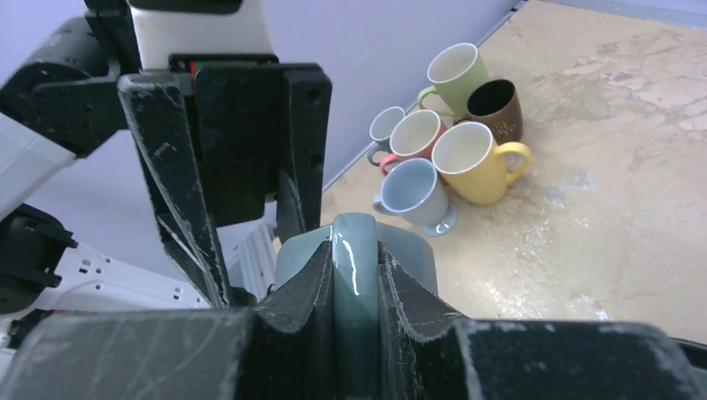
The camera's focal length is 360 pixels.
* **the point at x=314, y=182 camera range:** 186 millimeters
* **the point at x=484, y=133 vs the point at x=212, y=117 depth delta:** 286 millimeters
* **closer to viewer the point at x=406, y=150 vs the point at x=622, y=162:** the point at x=622, y=162
